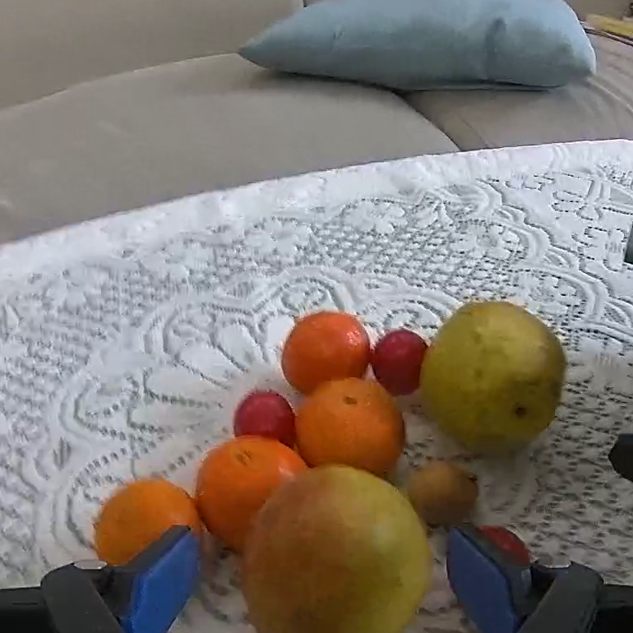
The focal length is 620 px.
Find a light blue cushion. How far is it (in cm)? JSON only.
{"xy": [426, 35], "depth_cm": 65.5}
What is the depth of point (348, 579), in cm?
17.5
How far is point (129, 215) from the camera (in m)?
0.49
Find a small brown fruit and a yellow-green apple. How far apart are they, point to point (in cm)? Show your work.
Small brown fruit: at (444, 493), depth ≈ 23.5 cm
Yellow-green apple: at (493, 374), depth ≈ 23.7 cm
Offset in the image plane ≈ 5.1 cm
Depth offset = 23.7 - 23.5 = 0.2 cm
Distance = √(offset in the image plane² + depth offset²) = √(5.1² + 0.2²) = 5.1 cm
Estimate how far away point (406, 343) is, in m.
0.28
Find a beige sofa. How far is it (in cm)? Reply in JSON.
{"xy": [154, 113], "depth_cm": 68.0}
